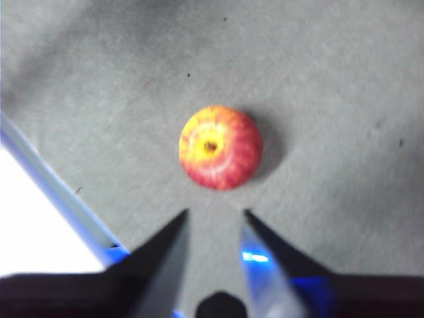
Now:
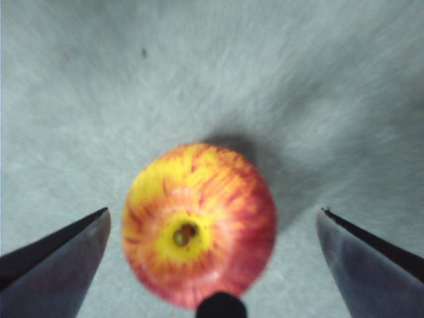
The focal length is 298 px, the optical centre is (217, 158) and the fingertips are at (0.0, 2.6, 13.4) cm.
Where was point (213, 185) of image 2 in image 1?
[221, 116]
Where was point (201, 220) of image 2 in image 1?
[217, 134]
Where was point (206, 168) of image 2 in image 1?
[218, 109]
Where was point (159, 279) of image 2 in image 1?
[198, 168]
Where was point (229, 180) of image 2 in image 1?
[229, 113]
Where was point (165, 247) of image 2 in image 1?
[200, 152]
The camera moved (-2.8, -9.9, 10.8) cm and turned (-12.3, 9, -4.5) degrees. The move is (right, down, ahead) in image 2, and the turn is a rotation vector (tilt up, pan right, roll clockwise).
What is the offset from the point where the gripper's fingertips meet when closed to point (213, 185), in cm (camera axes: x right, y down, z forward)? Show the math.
Same point in image 1: (221, 116)
Lens distortion: small
Without the rotation = (221, 116) rotated by (12.3, -9, 4.5) degrees = (179, 45)
Parallax in y = 45 − 185 = -140 px
Pixels from centre = 45 − 158 = -113 px
Depth = (focal length × move down − pixels from centre × move ahead) ÷ parallax = (298 × (-9.9) − (-113) × 10.8) ÷ (-140) = (-2950.2 − (-1220.4)) ÷ (-140) = -1729.8 ÷ (-140) = 12.4 cm
Right of the camera = (x − centre x) × depth ÷ focal length = (213 − 217) × 12.4 ÷ 298 = -0.2 cm
Down from the camera = (y − centre y) × depth ÷ focal length = (185 − 158) × 12.4 ÷ 298 = 1.1 cm
From the fingertips = (right, down, depth) − fingertips = (-0.2, 1.1, 12.4) − (0.0, 2.6, 13.4) = (-0.2, -1.5, -1.0) cm
Between the fingers? maybe
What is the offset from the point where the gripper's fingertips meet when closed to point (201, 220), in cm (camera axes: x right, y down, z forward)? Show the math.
Same point in image 1: (217, 134)
Lens distortion: small
Without the rotation = (217, 134) rotated by (12.3, -9, 4.5) degrees = (173, 65)
Parallax in y = 65 − 220 = -155 px
Pixels from centre = 65 − 158 = -93 px
Depth = (focal length × move down − pixels from centre × move ahead) ÷ parallax = (298 × (-9.9) − (-93) × 10.8) ÷ (-155) = (-2950.2 − (-1004.4)) ÷ (-155) = -1945.8 ÷ (-155) = 12.6 cm
Right of the camera = (x − centre x) × depth ÷ focal length = (201 − 217) × 12.6 ÷ 298 = -0.7 cm
Down from the camera = (y − centre y) × depth ÷ focal length = (220 − 158) × 12.6 ÷ 298 = 2.6 cm
From the fingertips = (right, down, depth) − fingertips = (-0.7, 2.6, 12.6) − (0.0, 2.6, 13.4) = (-0.7, 0.0, -0.8) cm
Between the fingers? yes
